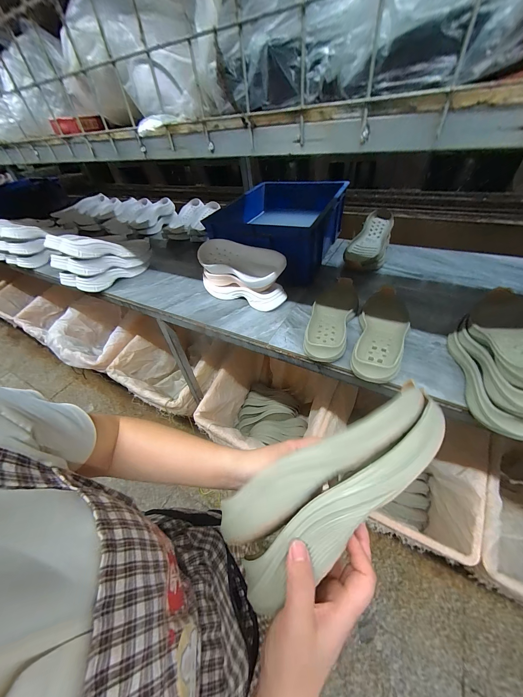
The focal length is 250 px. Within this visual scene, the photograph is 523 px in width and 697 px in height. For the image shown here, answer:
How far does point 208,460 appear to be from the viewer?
323 millimetres

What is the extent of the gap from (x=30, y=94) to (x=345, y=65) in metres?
0.610

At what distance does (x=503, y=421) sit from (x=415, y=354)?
18.5cm

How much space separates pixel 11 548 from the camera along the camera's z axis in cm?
13.7

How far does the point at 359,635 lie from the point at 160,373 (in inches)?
55.09

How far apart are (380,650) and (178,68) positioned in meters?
1.570

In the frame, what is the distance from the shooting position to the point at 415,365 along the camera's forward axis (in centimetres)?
49.9

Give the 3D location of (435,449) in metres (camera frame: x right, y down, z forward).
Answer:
(0.170, 0.099, 0.240)

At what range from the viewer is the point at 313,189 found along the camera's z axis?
0.987 m

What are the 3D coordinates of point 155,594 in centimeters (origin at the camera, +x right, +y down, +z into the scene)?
(-8.0, 18.4, 18.3)

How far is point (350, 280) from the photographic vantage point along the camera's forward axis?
0.674 meters

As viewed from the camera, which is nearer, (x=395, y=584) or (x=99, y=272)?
(x=99, y=272)

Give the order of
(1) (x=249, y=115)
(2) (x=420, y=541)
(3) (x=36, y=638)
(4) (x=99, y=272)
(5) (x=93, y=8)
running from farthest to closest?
1. (4) (x=99, y=272)
2. (2) (x=420, y=541)
3. (5) (x=93, y=8)
4. (1) (x=249, y=115)
5. (3) (x=36, y=638)

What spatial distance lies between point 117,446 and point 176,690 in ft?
0.734

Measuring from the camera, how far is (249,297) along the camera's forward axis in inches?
27.12

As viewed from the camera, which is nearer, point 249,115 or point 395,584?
point 249,115

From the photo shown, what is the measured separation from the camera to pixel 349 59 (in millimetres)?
228

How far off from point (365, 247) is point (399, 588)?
1.260 meters

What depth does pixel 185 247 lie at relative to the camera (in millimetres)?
1129

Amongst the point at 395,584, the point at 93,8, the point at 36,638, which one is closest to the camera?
the point at 36,638

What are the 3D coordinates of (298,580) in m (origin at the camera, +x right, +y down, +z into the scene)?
(0.029, 0.185, 0.195)

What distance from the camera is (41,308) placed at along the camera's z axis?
1.852 meters

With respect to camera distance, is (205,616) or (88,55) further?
(88,55)
